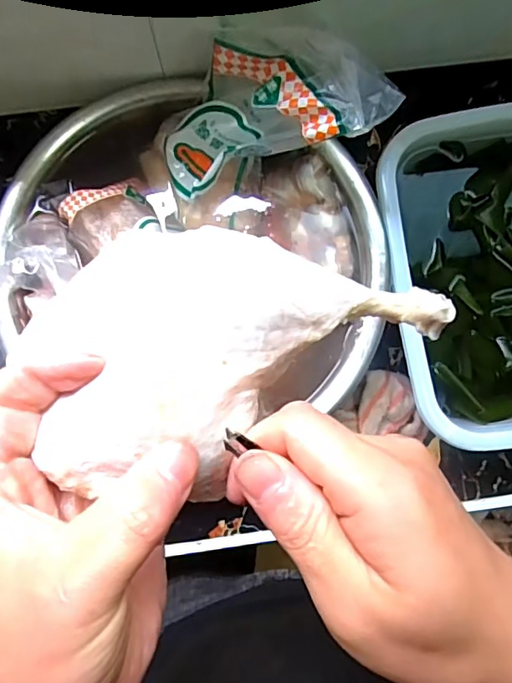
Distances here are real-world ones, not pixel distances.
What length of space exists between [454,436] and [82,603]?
403mm

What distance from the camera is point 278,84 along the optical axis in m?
0.412

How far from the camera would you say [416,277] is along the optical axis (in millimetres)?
513

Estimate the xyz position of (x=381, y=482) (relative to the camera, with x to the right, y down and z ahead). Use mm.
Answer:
(40, 45, 172)

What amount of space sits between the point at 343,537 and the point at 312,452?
3.0 centimetres

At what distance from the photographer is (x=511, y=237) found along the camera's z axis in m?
0.522

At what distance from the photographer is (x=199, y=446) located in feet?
0.624

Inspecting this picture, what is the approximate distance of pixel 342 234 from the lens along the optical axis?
1.633 ft

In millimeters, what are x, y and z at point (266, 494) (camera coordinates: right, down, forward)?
(4, 53, 185)

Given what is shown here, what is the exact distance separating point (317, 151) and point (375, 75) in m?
0.117

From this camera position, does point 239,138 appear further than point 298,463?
Yes

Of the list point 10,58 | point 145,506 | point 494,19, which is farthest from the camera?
point 494,19

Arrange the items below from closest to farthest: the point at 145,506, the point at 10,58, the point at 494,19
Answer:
the point at 145,506 < the point at 10,58 < the point at 494,19

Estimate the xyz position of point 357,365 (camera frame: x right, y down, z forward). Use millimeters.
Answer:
(92, 21, 484)

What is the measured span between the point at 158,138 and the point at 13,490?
1.259 feet

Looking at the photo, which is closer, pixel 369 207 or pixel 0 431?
pixel 0 431

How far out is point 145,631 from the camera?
208 mm

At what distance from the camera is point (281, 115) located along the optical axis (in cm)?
41.9

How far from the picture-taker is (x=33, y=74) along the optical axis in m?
0.431

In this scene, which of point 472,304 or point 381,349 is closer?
point 472,304

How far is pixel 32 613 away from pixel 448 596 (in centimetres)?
12.8

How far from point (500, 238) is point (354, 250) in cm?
14.6

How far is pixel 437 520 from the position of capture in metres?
0.173
